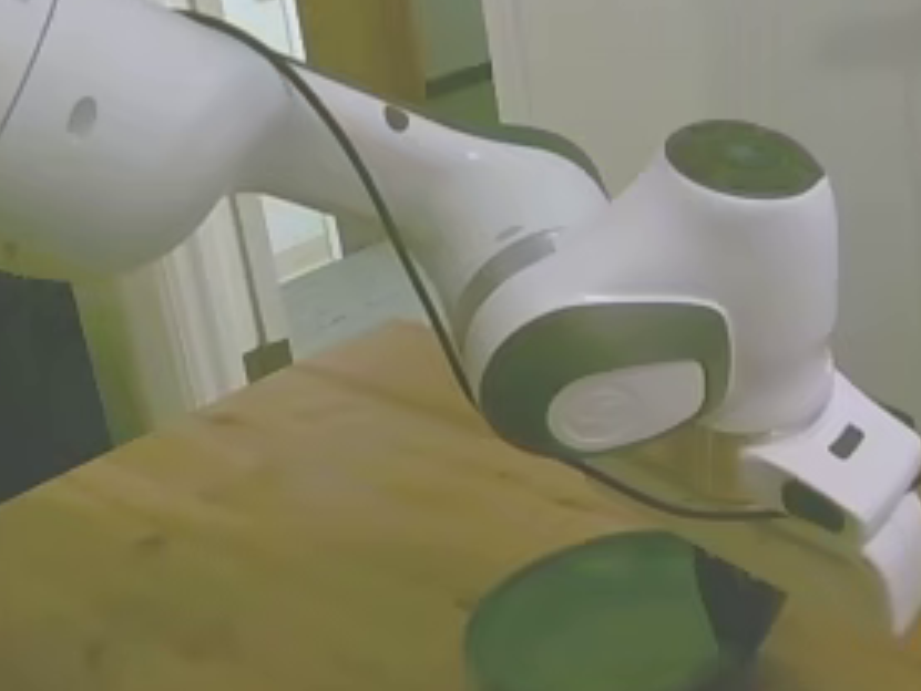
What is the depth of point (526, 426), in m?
0.55
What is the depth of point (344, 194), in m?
0.60
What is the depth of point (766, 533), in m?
0.66
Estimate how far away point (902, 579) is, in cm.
61.8
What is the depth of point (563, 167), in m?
0.63
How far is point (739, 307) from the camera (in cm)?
56.1
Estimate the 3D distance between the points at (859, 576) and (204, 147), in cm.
37.9
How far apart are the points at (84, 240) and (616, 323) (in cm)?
21.1
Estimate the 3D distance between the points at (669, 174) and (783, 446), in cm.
15.0
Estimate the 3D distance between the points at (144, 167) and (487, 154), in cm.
21.7
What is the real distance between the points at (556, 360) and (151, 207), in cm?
17.6
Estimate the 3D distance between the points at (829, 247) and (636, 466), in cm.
20.1
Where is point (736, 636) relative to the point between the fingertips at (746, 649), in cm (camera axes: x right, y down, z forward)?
-0.7, -1.2, -1.3
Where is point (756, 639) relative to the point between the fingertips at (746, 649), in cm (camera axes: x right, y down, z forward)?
0.2, -1.7, -3.1
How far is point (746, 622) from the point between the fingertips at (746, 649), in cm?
4.3
